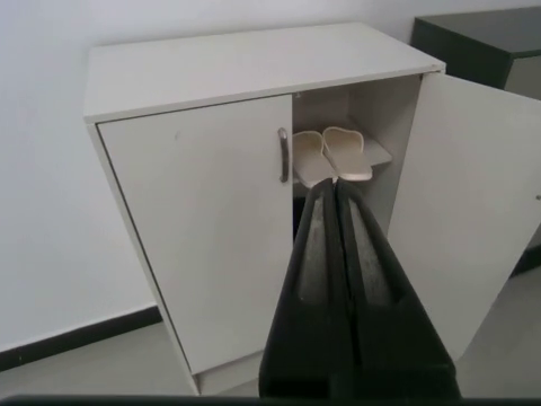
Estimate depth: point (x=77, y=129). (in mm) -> 826
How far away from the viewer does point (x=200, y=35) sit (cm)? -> 79.6
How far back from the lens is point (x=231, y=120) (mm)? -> 565
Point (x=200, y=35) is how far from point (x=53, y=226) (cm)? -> 57.9
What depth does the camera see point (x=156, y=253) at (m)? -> 0.670
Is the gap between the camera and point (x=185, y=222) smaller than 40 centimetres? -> no
